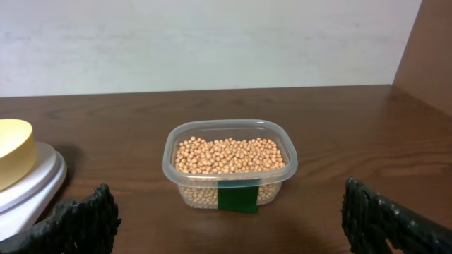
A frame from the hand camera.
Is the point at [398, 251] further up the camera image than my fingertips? No
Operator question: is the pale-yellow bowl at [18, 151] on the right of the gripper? No
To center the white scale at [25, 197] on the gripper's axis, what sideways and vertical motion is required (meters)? Left: 0.235 m and down: 0.118 m
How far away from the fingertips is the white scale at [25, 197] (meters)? Approximately 0.295 m
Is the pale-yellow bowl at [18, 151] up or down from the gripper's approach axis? Down
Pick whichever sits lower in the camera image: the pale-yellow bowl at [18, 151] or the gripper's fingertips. The gripper's fingertips
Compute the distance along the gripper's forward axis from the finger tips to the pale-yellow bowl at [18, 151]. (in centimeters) Approximately 15.4 cm
